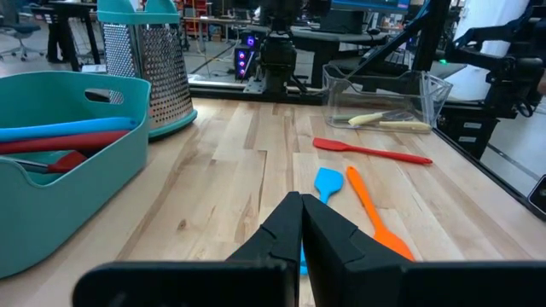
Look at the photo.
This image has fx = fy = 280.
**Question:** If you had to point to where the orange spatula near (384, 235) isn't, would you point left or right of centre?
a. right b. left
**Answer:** b

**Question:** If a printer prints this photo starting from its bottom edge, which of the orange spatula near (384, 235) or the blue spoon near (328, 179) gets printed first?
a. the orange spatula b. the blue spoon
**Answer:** a

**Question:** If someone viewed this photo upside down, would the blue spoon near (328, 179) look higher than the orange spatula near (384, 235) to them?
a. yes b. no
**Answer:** b

